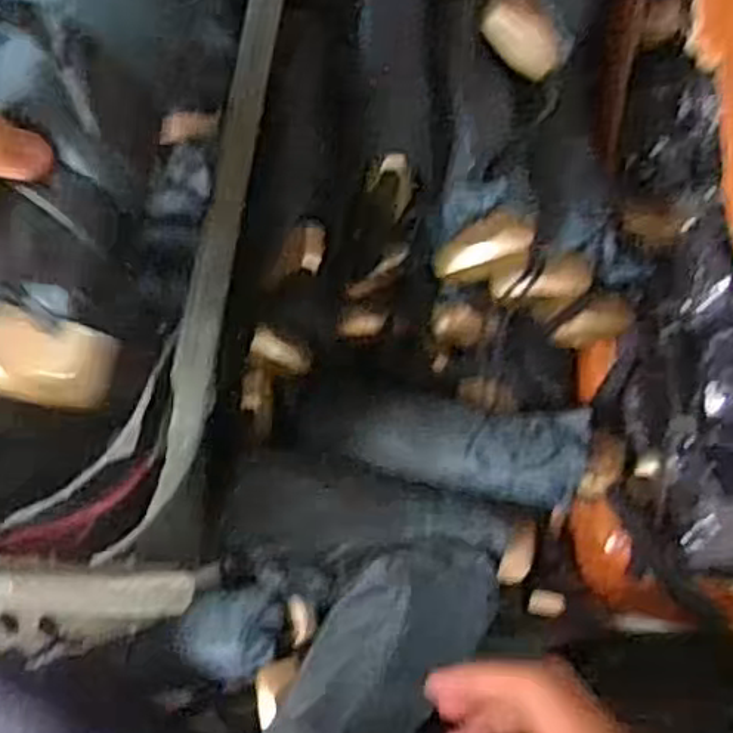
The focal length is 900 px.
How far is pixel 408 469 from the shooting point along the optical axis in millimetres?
489

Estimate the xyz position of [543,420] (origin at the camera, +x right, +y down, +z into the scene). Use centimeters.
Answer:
(9.0, 3.0, 49.3)

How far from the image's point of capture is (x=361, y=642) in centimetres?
47.5

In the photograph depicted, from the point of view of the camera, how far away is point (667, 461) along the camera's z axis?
49.7cm

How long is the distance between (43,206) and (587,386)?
368 mm

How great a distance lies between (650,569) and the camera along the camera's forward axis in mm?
484

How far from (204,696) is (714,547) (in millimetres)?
296

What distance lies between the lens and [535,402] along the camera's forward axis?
0.529 metres

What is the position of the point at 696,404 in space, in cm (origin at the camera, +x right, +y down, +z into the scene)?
(17.5, 2.3, 51.8)

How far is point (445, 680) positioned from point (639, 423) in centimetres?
20.0

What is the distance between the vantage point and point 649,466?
19.65 inches

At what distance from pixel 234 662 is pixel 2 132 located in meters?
0.385

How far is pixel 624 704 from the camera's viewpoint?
1.849ft

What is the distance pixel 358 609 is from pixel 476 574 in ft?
0.217

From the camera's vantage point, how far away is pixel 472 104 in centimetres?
48.6

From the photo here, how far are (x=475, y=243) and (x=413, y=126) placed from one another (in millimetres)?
72

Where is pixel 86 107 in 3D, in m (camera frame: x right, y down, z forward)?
(-0.080, -0.072, 0.248)

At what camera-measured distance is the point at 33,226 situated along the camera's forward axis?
0.242 meters
